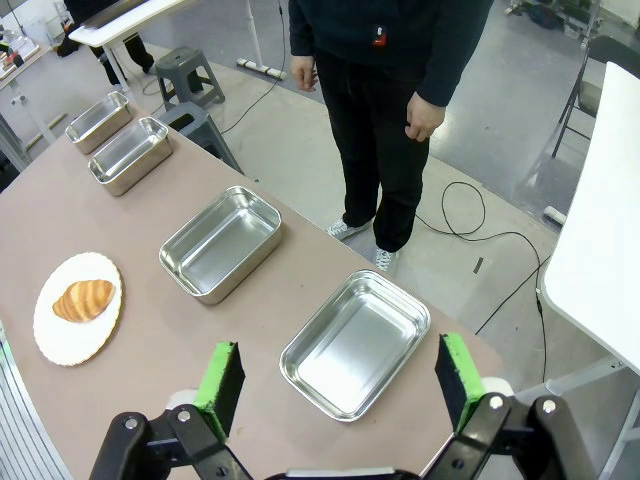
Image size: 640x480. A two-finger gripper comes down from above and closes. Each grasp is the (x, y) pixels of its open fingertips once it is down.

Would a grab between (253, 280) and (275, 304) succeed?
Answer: No

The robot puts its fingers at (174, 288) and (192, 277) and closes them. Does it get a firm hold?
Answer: Yes

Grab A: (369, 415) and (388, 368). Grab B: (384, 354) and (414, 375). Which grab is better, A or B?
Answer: B

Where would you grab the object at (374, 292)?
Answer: [[381, 370], [399, 384]]

